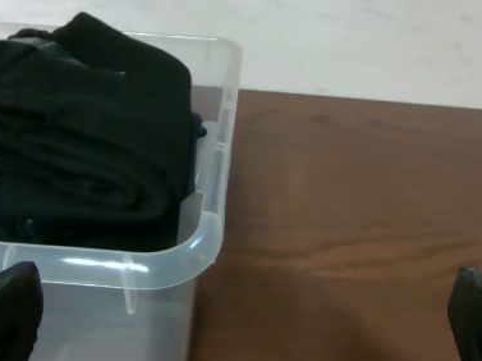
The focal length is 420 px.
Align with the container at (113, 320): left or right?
Left, no doubt.
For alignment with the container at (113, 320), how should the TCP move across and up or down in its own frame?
Move the gripper 62 mm left and 84 mm down.
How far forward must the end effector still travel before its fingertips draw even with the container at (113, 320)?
71 mm or so.
